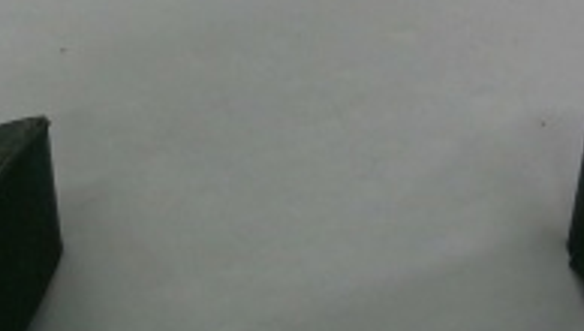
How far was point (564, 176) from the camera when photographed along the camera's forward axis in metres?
0.138

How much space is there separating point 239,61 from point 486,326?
7.4cm

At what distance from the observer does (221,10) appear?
0.484 ft

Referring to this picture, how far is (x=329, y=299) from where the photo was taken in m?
0.127

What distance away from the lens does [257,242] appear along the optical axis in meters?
0.130

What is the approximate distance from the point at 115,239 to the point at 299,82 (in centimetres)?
5.1

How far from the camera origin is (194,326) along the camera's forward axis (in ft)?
0.406

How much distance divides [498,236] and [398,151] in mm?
26

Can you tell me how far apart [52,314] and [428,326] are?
6.8cm

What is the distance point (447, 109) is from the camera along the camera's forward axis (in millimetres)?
142

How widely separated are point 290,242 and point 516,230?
0.148ft

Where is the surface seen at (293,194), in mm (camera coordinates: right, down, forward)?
(0, 6, 134)

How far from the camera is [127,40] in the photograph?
0.144 metres

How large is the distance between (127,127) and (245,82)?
27 millimetres

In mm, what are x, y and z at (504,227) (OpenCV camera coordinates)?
(42, 12, 133)

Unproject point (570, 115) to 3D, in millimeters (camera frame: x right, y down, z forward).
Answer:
(60, -11, 142)

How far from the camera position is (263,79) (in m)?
0.143

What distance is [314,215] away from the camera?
13.3 cm
